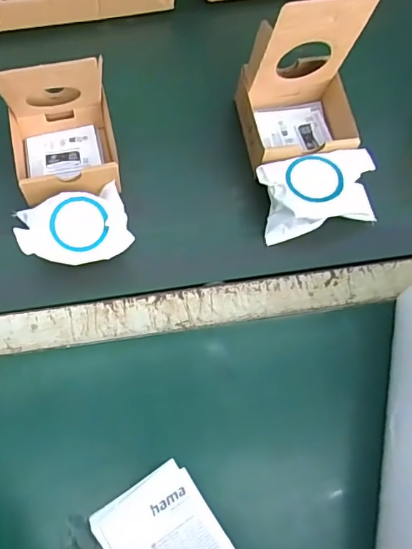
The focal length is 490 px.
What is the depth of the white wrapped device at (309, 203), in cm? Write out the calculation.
Edges: (260, 183), (372, 159)
Physical size ~ 11.5 cm
Size in pixels = sqrt((372 - 260)**2 + (183 - 159)**2) = 115 px
Depth = focal length * physical size / size in pixels = 490 * 11.5 / 115 = 49.0 cm
